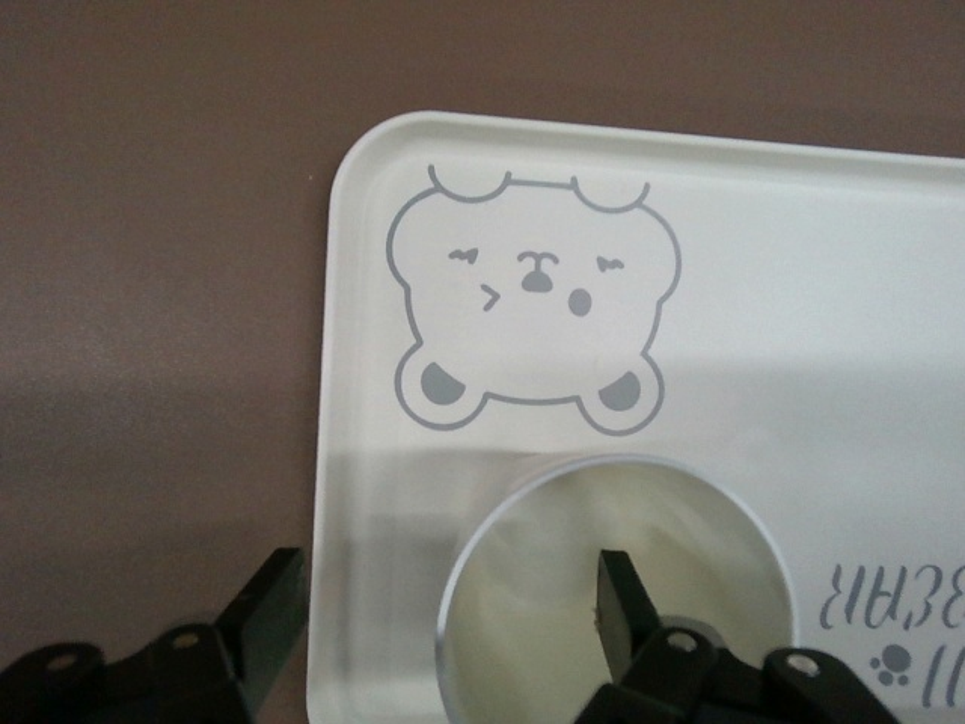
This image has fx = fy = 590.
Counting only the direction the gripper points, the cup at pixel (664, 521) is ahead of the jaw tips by 0.03 m.
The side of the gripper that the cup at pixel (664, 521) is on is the right.
